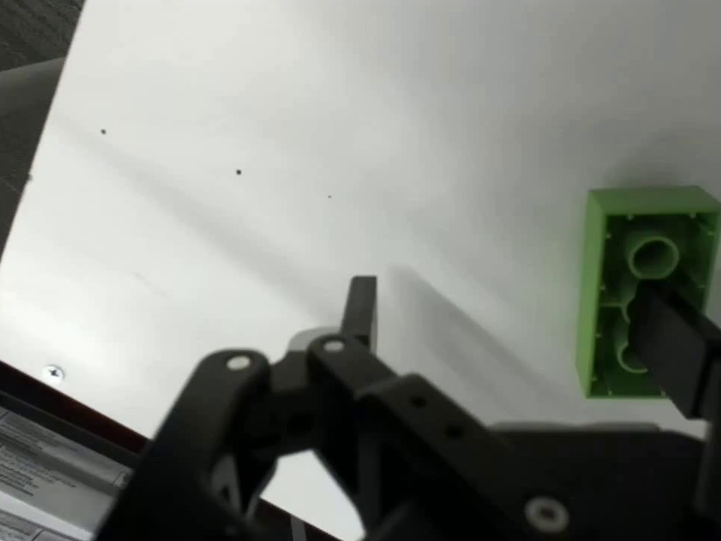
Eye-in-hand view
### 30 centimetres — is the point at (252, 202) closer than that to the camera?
yes

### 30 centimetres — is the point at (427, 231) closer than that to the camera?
yes

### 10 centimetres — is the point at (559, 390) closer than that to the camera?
no

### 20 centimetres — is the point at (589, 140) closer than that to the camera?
yes

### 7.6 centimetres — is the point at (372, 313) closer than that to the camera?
no

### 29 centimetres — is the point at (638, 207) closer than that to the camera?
yes

